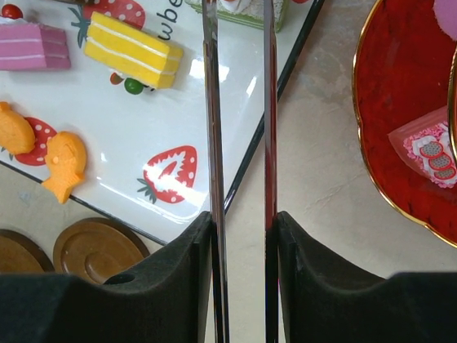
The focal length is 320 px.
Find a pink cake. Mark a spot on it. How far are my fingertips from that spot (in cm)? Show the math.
Where the fingertips would meet: at (244, 217), depth: about 15.0 cm
Pink cake: at (17, 46), depth: about 24.7 cm
Ahead = object depth - fingertip depth = 24.7 - 15.0 = 9.7 cm
Right of the fingertips: about -17.8 cm
Down from the fingertips: about -12.3 cm
Total distance = sqrt(ahead^2 + right^2 + down^2) = sqrt(9.7^2 + (-17.8)^2 + (-12.3)^2) = 23.7 cm
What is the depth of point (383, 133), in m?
0.238
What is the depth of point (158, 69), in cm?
23.3
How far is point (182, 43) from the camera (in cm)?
25.1
